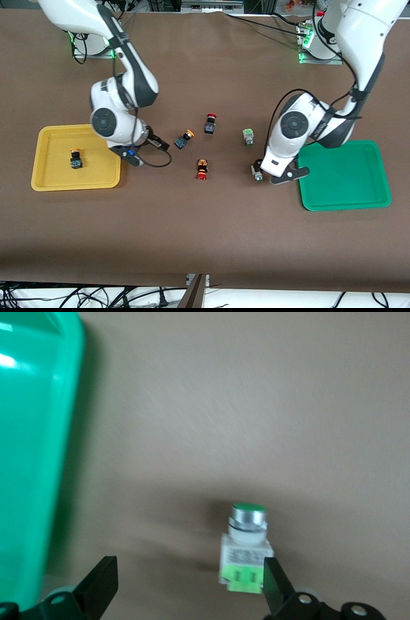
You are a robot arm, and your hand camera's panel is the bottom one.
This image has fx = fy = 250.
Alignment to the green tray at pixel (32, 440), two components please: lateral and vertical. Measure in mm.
left 140mm / up 82mm
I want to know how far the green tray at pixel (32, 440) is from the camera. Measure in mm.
211mm
